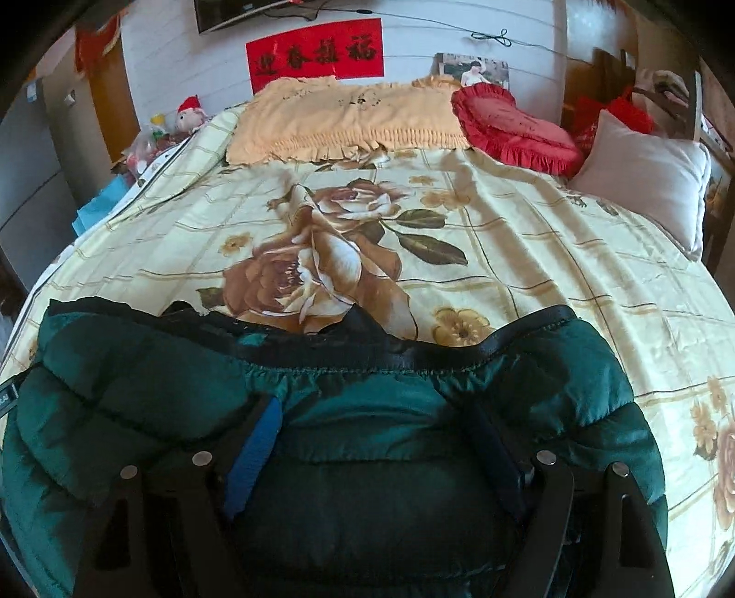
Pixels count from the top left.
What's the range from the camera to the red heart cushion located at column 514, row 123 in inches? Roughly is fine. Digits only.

20

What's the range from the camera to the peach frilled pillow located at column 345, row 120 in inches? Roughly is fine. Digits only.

23

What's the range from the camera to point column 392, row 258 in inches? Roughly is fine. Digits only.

9

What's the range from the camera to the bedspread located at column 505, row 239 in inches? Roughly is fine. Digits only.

10

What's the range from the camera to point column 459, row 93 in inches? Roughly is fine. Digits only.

25

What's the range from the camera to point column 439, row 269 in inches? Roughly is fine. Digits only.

9

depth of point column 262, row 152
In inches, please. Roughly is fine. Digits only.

24

